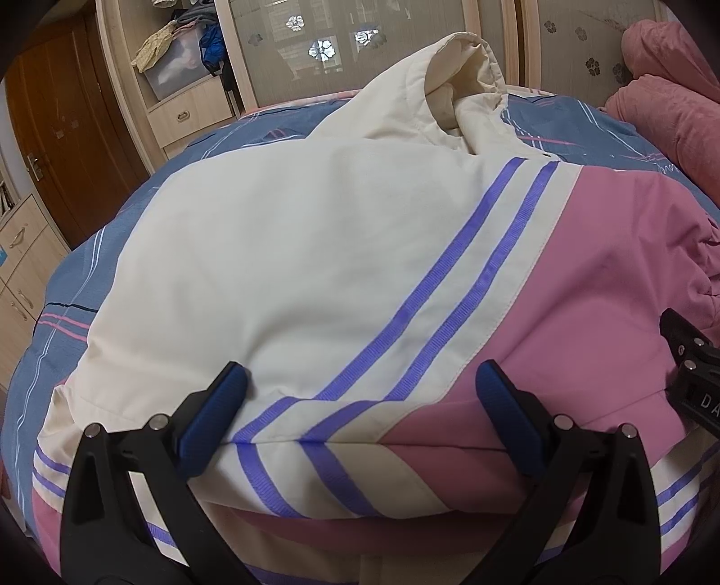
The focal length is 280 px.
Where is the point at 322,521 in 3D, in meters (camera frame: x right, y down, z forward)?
(-0.013, 0.083, 0.071)

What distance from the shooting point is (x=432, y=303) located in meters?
0.12

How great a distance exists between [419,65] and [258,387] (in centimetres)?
30.0

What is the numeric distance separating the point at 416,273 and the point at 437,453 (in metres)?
0.07

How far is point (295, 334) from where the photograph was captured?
11.1 centimetres

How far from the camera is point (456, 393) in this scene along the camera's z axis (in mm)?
102

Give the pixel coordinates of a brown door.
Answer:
[59, 134]

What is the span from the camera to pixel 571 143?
307 millimetres

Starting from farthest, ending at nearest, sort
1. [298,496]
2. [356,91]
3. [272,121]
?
[356,91]
[272,121]
[298,496]

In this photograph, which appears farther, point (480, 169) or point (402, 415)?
point (480, 169)

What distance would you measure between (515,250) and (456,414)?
7.7 centimetres

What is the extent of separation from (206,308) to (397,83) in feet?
0.81

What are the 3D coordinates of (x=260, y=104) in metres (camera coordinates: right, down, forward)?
(-0.352, -0.639, 0.776)

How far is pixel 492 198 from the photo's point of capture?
12.4 cm

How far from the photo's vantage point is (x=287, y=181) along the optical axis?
0.424 ft

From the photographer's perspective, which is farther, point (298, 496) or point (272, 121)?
point (272, 121)

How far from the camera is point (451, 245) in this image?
12.0cm

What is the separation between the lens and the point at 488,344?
0.11m
